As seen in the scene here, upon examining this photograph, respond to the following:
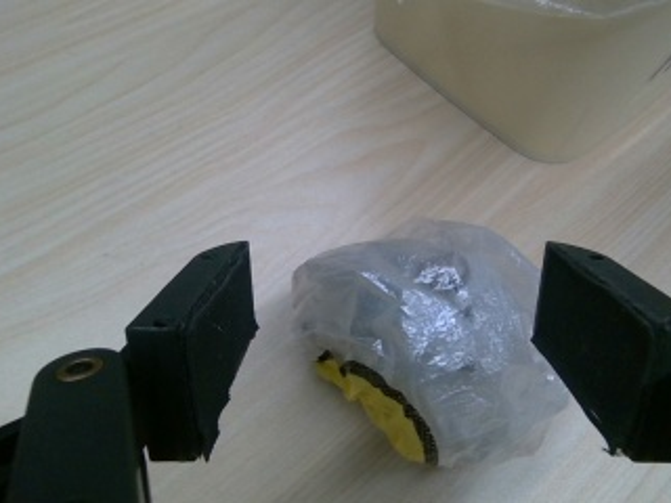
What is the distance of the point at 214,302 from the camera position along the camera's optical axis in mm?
80

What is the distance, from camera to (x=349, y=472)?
14.8cm

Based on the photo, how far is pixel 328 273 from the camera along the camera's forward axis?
0.13 metres

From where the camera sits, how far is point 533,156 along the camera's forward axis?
0.21 meters

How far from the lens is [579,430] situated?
15.3 cm

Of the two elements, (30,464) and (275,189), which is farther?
(275,189)

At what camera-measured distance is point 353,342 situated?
129 millimetres

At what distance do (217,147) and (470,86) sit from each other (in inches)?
4.85

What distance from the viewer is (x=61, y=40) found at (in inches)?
9.77

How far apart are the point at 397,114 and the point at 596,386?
175mm

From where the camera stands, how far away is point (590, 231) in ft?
0.63

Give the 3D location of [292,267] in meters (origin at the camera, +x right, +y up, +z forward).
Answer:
(-0.017, -0.006, 0.185)

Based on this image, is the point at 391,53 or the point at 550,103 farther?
the point at 391,53

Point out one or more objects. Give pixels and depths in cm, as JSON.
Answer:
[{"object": "light wood tabletop", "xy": [72, 135], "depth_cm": 21.7}]

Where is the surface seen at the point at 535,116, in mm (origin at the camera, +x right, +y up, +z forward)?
(87, 59, 192)

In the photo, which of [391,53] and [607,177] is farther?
[391,53]

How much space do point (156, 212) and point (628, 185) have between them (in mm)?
214

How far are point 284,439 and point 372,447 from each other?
30 mm
